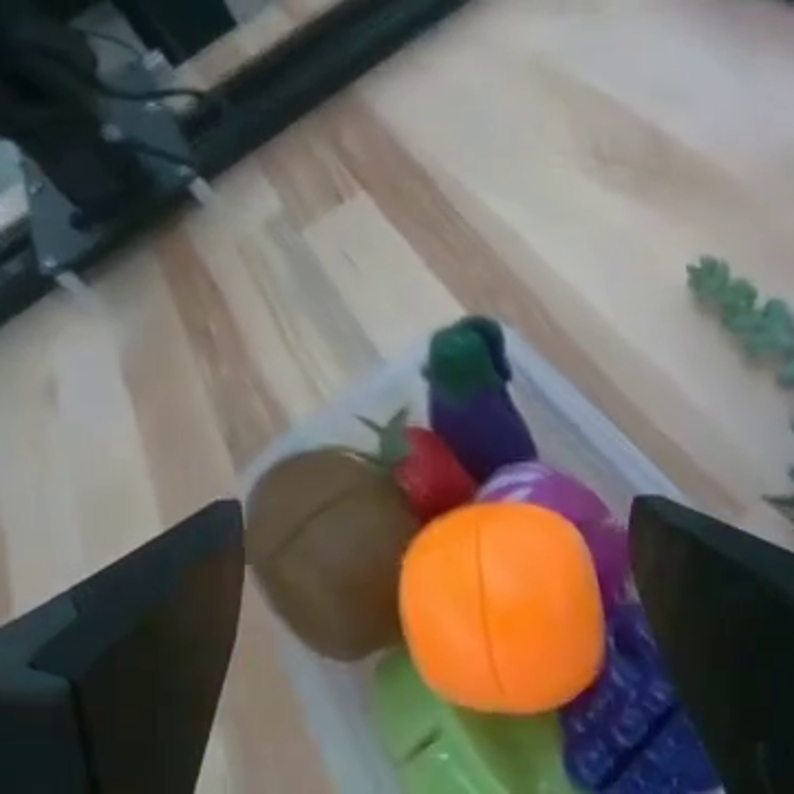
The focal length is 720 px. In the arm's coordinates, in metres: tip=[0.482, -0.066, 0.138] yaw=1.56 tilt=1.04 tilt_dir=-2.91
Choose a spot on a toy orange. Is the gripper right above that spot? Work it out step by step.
Toy orange: at (497, 585)
Where the gripper would land: (532, 651)
Error right in the picture ≈ -0.006 m
Error up in the picture ≈ 0.015 m
Picture right, in the arm's axes = (cos(yaw), sin(yaw)) = (cos(1.56), sin(1.56)) = (0.011, 1.000)
Picture up, in the arm's axes = (-sin(yaw), cos(yaw)) = (-1.000, 0.011)
Move = error right · picture right + error up · picture up = -0.006 · (0.011, 1.000) + 0.015 · (-1.000, 0.011) = (-0.015, -0.006) m
New position = tip + move = (0.482, -0.066) + (-0.015, -0.006) = (0.467, -0.072) m
Distance to move = √((-0.015)² + (-0.006)²) = 0.016 m
Lined up (within 0.02 m)? 0.016 < 0.02, so yes
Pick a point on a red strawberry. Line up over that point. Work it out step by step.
Red strawberry: at (415, 453)
Where the gripper would land: (532, 651)
Error right in the picture ≈ -0.035 m
Error up in the picture ≈ 0.077 m
Picture right, in the arm's axes = (cos(yaw), sin(yaw)) = (cos(1.56), sin(1.56)) = (0.011, 1.000)
Picture up, in the arm's axes = (-sin(yaw), cos(yaw)) = (-1.000, 0.011)
Move = error right · picture right + error up · picture up = -0.035 · (0.011, 1.000) + 0.077 · (-1.000, 0.011) = (-0.077, -0.034) m
New position = tip + move = (0.482, -0.066) + (-0.077, -0.034) = (0.405, -0.100) m
Distance to move = √((-0.077)² + (-0.034)²) = 0.084 m
Already lined up (within 0.02 m)? 0.084 ≥ 0.02, so no
